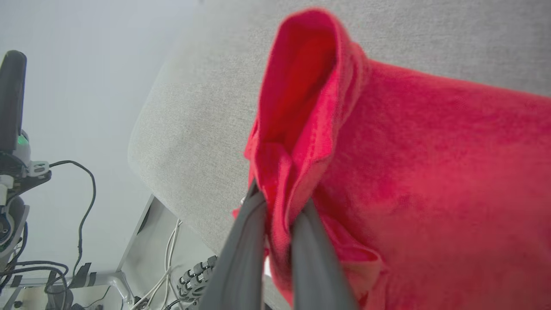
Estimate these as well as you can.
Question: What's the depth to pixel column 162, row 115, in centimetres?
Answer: It's roughly 41.4 centimetres from the lens.

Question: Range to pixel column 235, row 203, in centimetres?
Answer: Around 23.9 centimetres.

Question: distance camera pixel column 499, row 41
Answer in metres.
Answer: Close to 0.132 metres.

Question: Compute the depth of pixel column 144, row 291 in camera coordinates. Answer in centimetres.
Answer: Around 88.1 centimetres.

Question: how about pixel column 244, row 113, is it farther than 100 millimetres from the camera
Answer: yes

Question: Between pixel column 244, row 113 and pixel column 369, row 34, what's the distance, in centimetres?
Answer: Approximately 15.6 centimetres.

